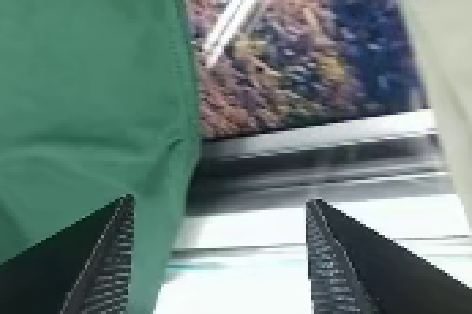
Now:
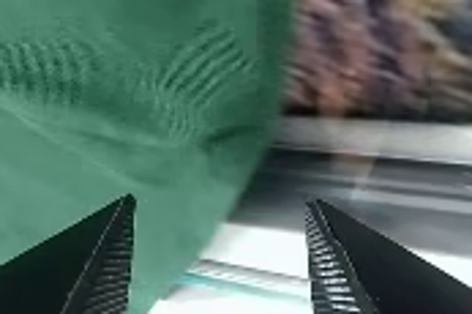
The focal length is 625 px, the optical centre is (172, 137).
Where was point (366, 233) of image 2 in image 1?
on the gripper
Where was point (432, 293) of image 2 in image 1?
on the gripper
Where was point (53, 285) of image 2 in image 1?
on the gripper
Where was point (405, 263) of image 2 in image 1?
on the gripper
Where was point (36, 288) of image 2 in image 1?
on the gripper
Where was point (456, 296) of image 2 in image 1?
on the gripper
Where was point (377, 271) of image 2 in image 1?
on the gripper
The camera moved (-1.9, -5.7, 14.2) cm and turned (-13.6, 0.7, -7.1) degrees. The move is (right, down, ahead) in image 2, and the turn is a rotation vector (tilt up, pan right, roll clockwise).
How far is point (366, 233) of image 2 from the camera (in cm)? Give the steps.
Same point in image 1: it moves with the camera, so can't triangulate
Depth by eye ≈ 14.5 cm
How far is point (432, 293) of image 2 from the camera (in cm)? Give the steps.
Same point in image 1: it moves with the camera, so can't triangulate
Depth by eye ≈ 11.6 cm
